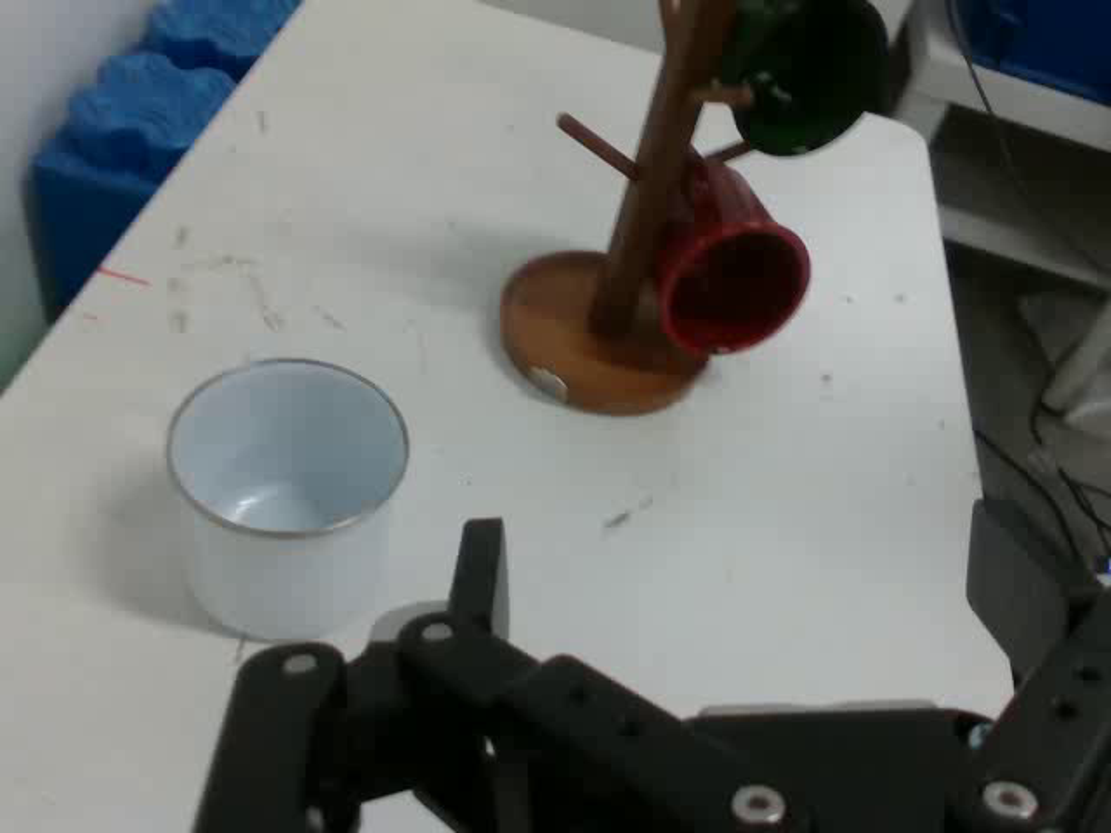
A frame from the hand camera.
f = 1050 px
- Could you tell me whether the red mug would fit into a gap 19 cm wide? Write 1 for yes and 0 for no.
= 1
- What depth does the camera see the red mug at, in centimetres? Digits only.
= 69.4
